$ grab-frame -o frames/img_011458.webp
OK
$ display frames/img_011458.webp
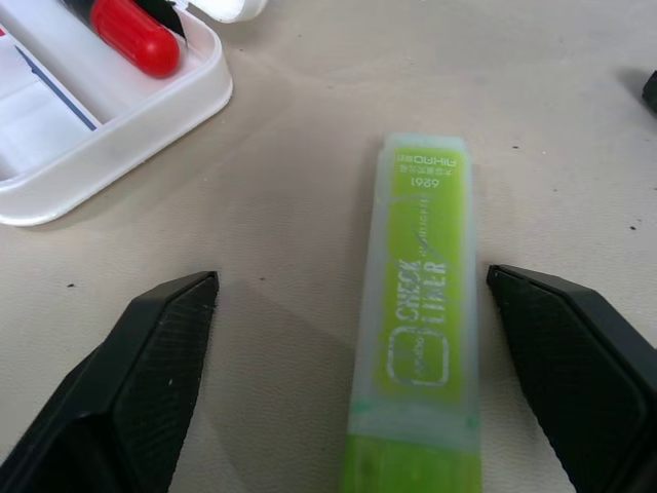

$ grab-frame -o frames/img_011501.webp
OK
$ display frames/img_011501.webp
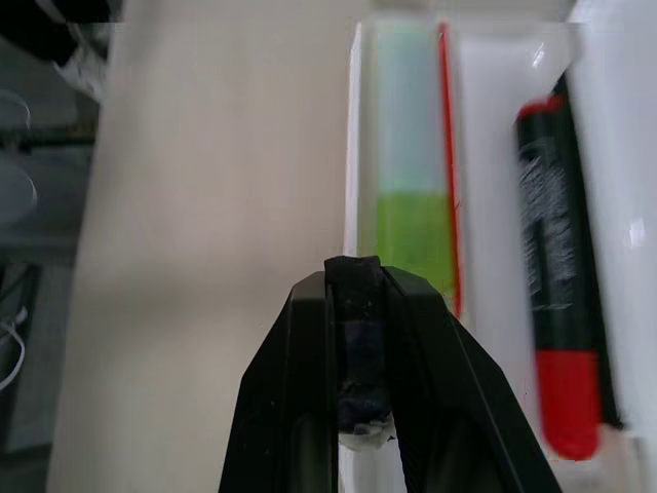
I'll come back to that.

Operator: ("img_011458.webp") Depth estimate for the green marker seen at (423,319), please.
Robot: about 8.1 cm
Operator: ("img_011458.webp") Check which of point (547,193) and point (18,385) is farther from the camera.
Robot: point (547,193)
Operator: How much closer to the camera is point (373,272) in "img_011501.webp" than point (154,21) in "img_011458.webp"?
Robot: 4.1 cm
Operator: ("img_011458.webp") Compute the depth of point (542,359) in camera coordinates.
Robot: about 7.6 cm
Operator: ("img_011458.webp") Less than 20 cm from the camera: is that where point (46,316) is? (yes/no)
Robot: yes
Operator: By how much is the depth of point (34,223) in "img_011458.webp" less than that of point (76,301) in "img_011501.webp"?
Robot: 5.9 cm
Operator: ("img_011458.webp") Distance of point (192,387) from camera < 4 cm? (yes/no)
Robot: no
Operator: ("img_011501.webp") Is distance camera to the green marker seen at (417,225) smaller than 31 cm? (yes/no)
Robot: yes
